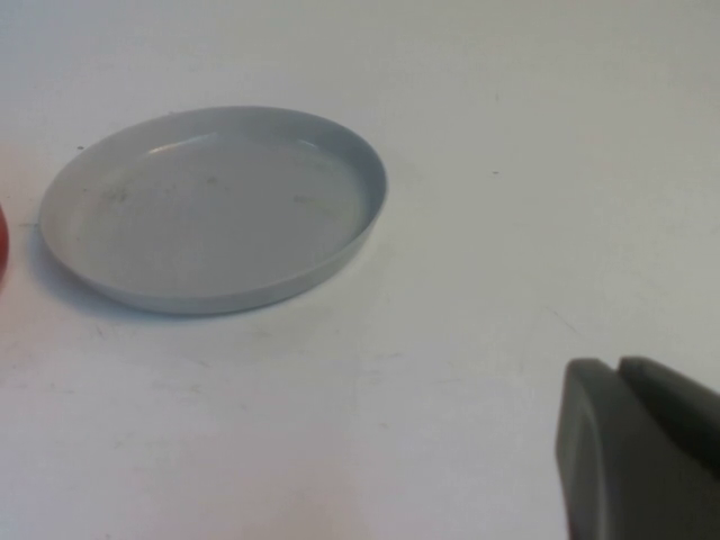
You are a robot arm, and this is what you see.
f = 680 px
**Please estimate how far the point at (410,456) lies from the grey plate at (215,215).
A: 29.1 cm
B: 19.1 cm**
B

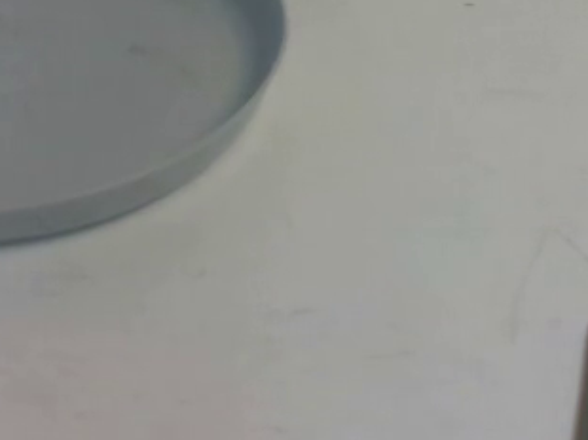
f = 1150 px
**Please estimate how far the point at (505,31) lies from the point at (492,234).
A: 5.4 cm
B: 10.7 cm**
B

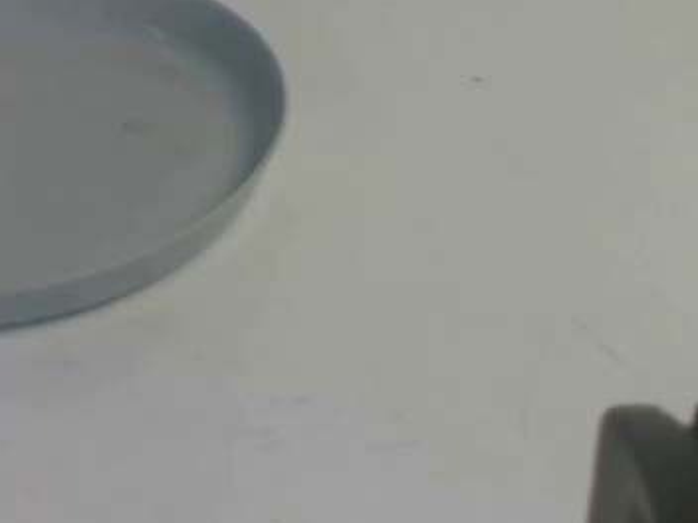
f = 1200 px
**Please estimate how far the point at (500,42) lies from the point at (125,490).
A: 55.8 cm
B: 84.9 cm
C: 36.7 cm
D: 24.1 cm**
D

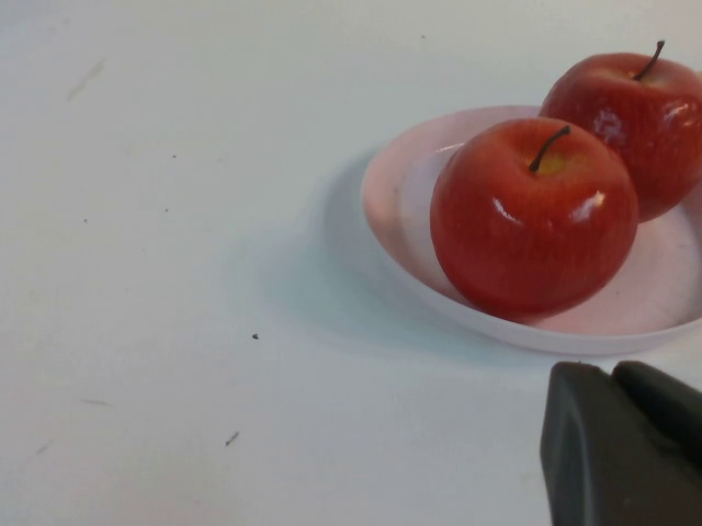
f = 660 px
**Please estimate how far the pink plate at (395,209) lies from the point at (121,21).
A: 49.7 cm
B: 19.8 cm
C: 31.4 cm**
C

